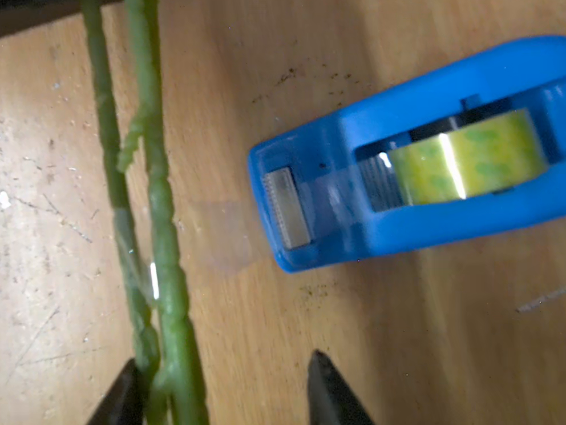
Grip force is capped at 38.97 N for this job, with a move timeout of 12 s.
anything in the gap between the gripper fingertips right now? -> No, just bare surface
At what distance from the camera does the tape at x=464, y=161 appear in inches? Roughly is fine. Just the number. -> 5
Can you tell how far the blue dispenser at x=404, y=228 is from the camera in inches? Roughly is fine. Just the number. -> 6
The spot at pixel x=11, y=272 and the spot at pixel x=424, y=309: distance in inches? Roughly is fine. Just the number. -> 7
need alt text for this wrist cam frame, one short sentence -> A blue tape dispenser lies on a scuffed wooden surface beside long green bumpy strands.
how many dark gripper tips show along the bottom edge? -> Two
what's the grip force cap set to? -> 38.97 N
